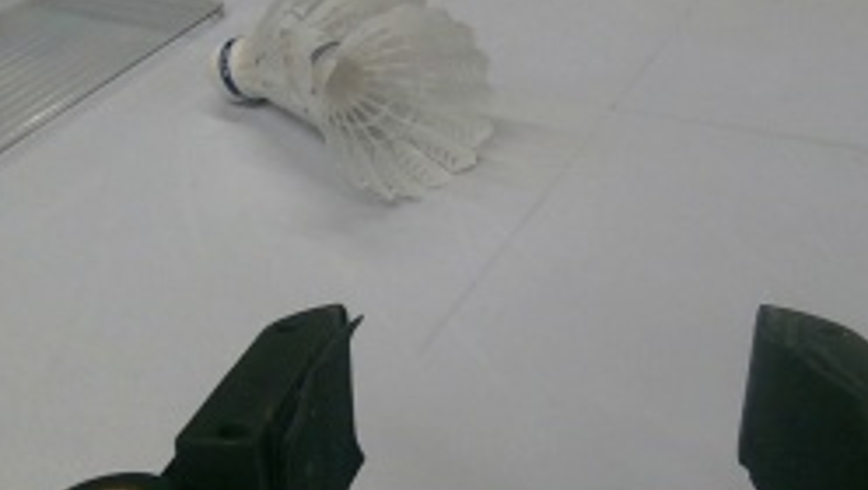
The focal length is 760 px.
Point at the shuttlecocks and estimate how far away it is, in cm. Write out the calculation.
Location: (362, 71)
Endpoints: (273, 2), (478, 155)
Apparent size = sqrt((478 - 273)**2 + (155 - 2)**2) = 256 px
Physical size ~ 9.5 cm
Distance = focal length * physical size / apparent size = 760 * 9.5 / 256 = 28.2 cm
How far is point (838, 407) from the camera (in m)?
0.08
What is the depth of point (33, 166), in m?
0.32
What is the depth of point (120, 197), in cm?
29.4
